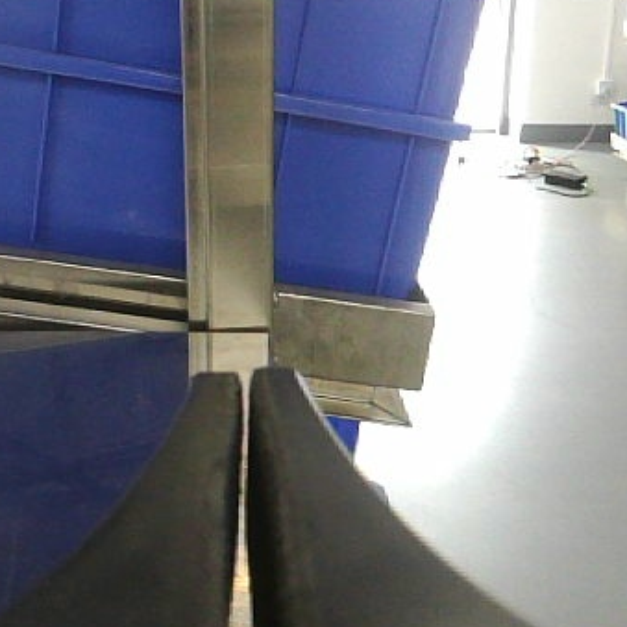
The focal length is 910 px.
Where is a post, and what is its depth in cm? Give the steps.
Position in the image: (230, 52)
Edge pixels: (184, 88), (272, 88)
Span in pixels = 272 - 184 = 88 px
Real span ≈ 6.1 cm
Depth = focal length · real span / span in pixels = 910 · 6.1 / 88 = 63.1 cm
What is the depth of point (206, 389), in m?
0.12
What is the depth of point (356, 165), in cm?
72.8
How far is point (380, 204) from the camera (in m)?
0.74
